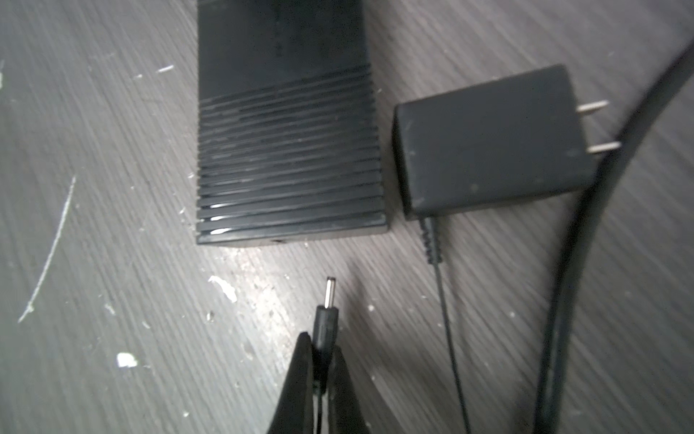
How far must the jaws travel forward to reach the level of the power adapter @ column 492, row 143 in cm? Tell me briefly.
1.1 cm from the fingertips.
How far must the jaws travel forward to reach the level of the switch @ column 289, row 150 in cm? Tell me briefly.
3.0 cm from the fingertips.
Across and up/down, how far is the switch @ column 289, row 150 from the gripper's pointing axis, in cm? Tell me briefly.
Move 1.4 cm left and 6.8 cm up.
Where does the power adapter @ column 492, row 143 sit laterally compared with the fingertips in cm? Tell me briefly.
Close to 4.8 cm right.
